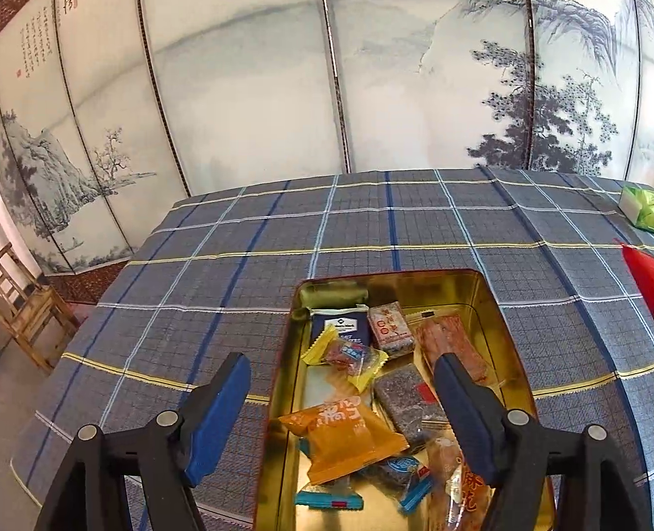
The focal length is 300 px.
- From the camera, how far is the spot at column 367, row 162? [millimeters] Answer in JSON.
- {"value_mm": 756}
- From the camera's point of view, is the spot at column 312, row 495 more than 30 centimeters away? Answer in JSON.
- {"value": false}
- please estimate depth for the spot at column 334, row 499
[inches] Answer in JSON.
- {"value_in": 6.1}
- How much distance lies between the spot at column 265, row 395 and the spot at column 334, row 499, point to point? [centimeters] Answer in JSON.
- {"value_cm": 11.7}
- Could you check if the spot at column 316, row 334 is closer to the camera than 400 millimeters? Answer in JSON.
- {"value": true}
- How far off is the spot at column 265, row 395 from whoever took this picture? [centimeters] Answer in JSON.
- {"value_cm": 24.8}
